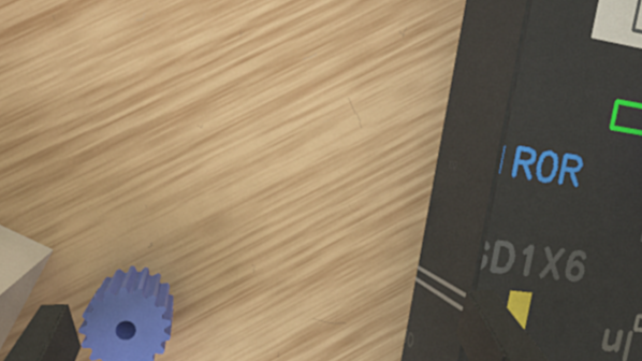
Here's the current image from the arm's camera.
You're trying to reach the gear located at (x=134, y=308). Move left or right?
Left
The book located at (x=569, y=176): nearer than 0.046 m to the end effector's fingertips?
No
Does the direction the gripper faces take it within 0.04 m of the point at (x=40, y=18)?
No
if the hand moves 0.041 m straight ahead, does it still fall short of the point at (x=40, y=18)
Yes
